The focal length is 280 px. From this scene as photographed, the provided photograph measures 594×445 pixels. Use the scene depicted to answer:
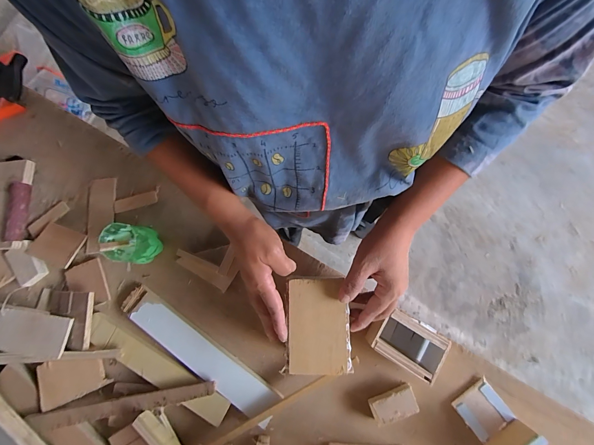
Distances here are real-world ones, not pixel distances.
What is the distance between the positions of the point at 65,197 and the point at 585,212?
1702mm

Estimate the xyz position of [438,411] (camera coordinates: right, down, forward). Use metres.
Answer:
(0.194, 0.258, 0.381)

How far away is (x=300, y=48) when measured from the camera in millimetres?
182

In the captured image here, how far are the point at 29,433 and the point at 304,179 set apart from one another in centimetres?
51.2

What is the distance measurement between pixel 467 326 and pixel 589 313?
457mm

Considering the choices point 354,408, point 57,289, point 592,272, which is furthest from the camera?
point 592,272

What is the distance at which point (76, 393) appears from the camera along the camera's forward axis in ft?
1.355

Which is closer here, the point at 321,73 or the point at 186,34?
the point at 186,34

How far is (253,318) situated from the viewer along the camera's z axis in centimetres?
43.0

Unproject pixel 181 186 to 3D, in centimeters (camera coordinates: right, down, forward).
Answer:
(-14.2, -4.4, 34.3)

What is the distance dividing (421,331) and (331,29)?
1.126ft

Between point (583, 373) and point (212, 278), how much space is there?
4.629 feet

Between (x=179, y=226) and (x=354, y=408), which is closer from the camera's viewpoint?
(x=354, y=408)

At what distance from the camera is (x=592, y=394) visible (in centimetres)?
101.6

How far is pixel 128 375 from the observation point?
1.396 feet

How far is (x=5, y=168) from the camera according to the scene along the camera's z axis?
48.4cm

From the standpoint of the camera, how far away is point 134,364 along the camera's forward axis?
413mm

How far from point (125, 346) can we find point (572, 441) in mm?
627

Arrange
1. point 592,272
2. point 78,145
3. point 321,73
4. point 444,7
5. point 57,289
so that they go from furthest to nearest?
point 592,272, point 78,145, point 57,289, point 321,73, point 444,7

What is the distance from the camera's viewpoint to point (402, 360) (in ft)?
1.139

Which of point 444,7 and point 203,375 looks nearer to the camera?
point 444,7

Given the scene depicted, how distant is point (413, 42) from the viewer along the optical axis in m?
0.173

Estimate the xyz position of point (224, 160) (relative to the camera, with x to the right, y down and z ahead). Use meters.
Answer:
(-0.070, -0.060, 0.269)
